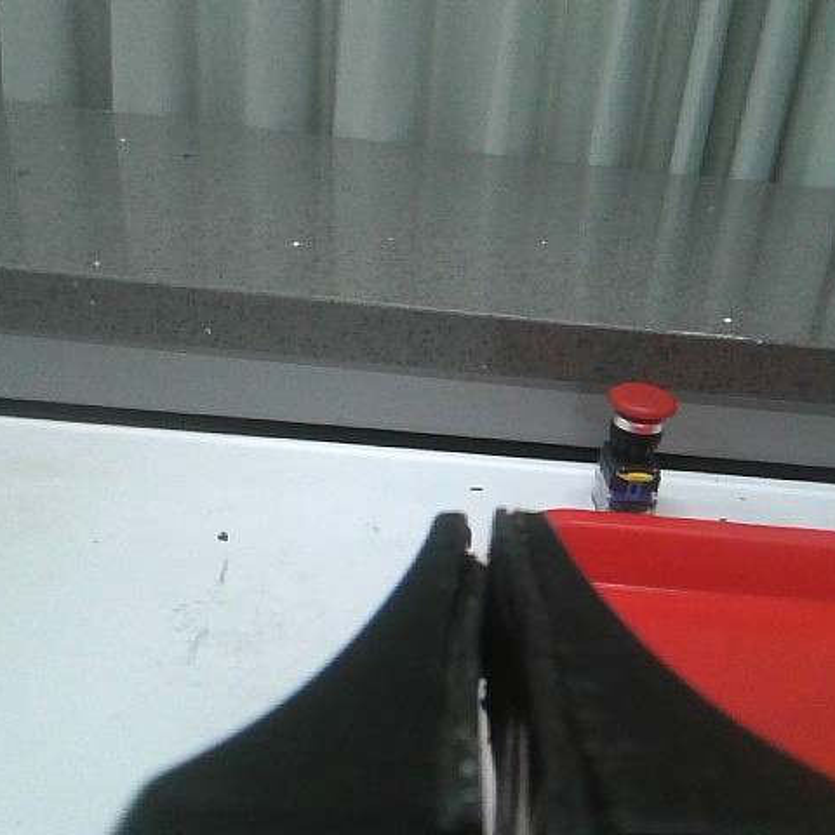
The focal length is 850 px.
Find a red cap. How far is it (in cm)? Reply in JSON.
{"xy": [637, 400], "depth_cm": 47.4}
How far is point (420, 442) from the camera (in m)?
0.564
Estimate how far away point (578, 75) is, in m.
1.020
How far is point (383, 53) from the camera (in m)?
1.005
